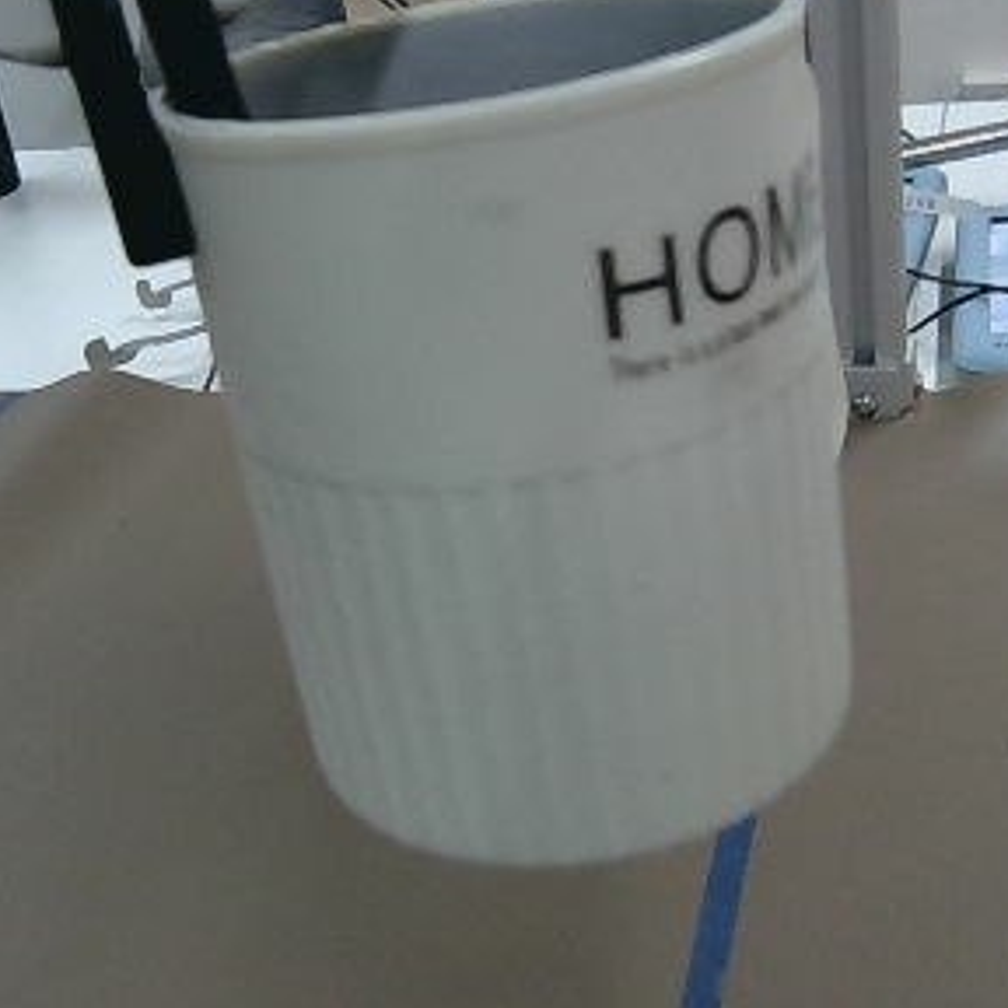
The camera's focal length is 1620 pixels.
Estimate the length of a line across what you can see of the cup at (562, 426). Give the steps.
Physical size: about 10.6 cm
Edges: (243, 475), (841, 384)
Apparent size = sqrt((841 - 243)^2 + (475 - 384)^2) = 605 px
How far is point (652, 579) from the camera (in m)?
0.265
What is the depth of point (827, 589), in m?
0.294
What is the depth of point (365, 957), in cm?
43.5
